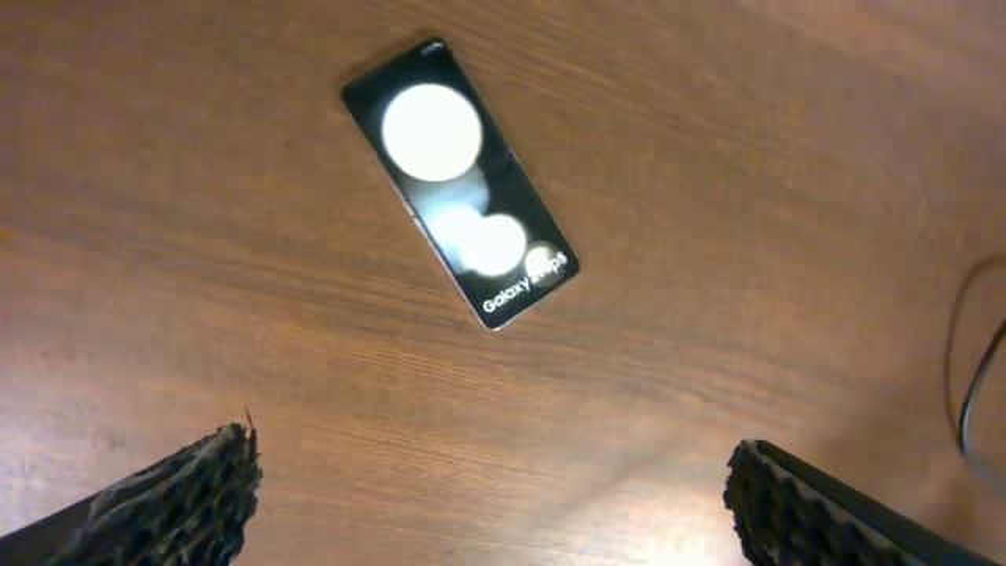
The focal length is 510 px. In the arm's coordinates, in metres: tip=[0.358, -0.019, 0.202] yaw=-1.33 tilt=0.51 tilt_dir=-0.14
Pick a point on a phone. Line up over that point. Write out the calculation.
Phone: at (414, 102)
Spot straight below the gripper: (428, 344)
Offset right in the picture ≈ -0.012 m
Offset up in the picture ≈ 0.142 m
Picture right, in the arm's axes = (cos(yaw), sin(yaw)) = (cos(-1.33), sin(-1.33)) = (0.238, -0.971)
Picture up, in the arm's axes = (-sin(yaw), cos(yaw)) = (0.971, 0.238)
Move = offset right · picture right + offset up · picture up = -0.012 · (0.238, -0.971) + 0.142 · (0.971, 0.238) = (0.135, 0.045) m
Goal = tip + move = (0.358, -0.019) + (0.135, 0.045) = (0.493, 0.026) m
Length of the move = √(0.135² + 0.045²) = 0.142 m
Lined up before the move (within 0.02 m)? 0.142 ≥ 0.02, so no
